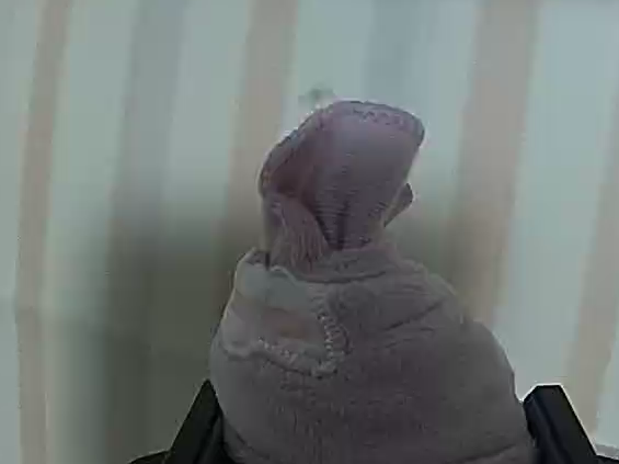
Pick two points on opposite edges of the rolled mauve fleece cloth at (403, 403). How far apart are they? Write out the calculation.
Actual size ≈ 4.5 cm
Endpoints: (230, 456), (511, 371)
Size in the image = √((511 − 230)² + (456 − 371)²) = 294 px
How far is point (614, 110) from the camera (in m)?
0.166
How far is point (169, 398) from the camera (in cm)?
19.5
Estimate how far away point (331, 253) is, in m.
0.098
